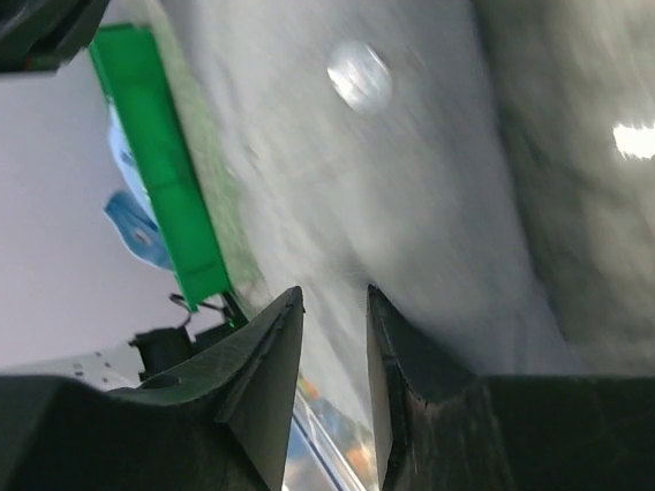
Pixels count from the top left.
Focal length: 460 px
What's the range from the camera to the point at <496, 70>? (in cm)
10.3 cm.

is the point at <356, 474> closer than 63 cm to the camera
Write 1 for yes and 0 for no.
1

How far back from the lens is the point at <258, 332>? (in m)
0.103 m.

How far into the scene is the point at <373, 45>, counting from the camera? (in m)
0.109 m.

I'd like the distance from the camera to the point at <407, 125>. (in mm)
109 mm.

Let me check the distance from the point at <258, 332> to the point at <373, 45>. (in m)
0.073 m.

